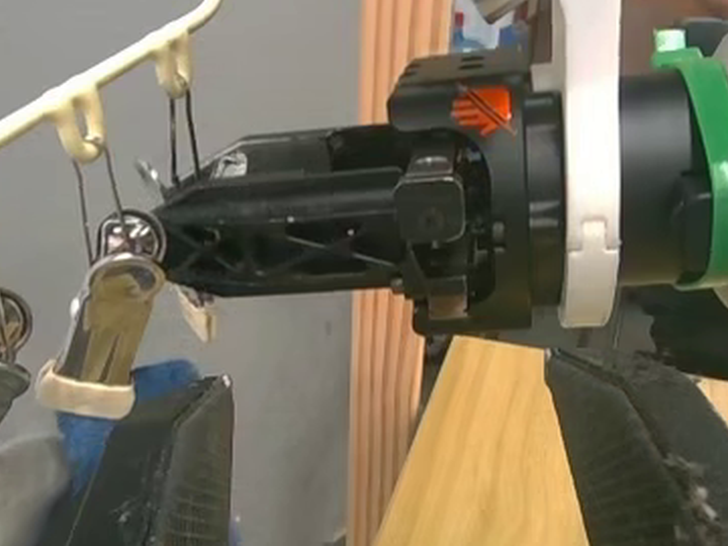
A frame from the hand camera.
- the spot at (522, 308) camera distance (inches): 6.5
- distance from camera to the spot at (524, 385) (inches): 20.3
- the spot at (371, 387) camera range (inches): 18.8
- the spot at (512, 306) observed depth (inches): 6.5
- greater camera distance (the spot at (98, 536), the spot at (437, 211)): spot at (437, 211)
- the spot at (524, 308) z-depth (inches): 6.5
